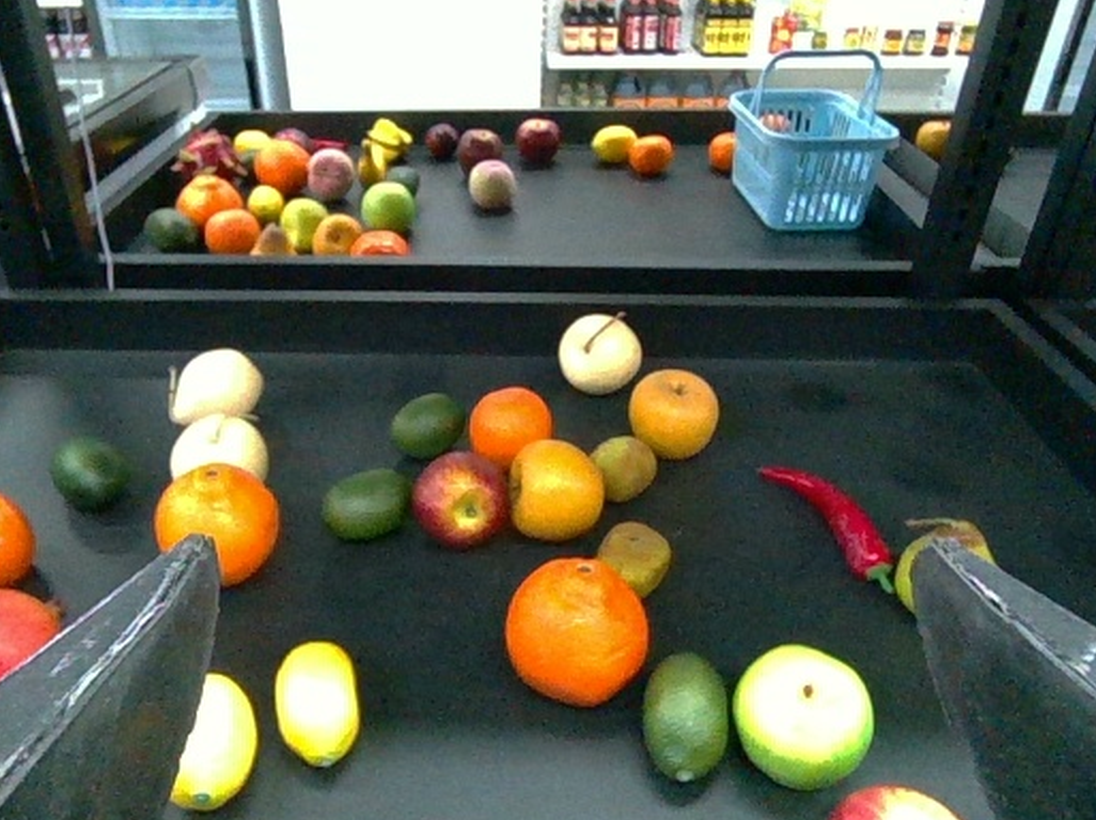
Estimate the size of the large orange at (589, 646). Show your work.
Physical size ≈ 9.7 cm
Edge pixels: (523, 580), (626, 682)
Size in the image = √((626 - 523)² + (682 - 580)²) = 145 px
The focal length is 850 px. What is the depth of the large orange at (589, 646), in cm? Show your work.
Distance from the camera = focal length · physical size / size in the image = 850 · 9.7 / 145 = 56.9 cm
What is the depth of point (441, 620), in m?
0.657
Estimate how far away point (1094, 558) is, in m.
0.716
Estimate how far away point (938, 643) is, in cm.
9.4
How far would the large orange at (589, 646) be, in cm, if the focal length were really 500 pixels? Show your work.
Distance from the camera = focal length · physical size / size in the image = 500 · 9.7 / 145 = 33.4 cm
